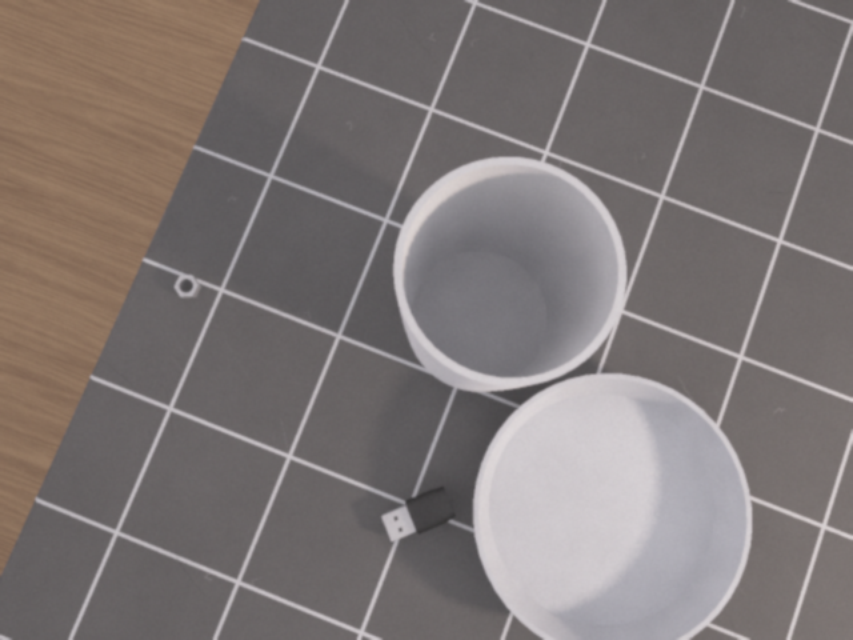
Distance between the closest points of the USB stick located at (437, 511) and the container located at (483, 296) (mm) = 44
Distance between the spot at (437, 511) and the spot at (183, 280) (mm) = 158
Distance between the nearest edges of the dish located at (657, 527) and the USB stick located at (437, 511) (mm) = 11
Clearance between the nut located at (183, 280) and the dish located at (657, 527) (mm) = 152
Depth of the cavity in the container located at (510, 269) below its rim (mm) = 117
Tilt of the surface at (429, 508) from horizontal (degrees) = 1
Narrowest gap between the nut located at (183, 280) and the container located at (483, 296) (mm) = 97
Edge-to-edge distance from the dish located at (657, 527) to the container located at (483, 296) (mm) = 8
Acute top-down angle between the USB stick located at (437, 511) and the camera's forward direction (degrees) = 64
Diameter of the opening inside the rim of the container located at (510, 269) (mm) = 66
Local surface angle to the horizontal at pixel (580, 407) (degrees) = 0
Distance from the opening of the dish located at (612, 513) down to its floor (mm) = 19
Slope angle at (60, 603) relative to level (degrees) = 0
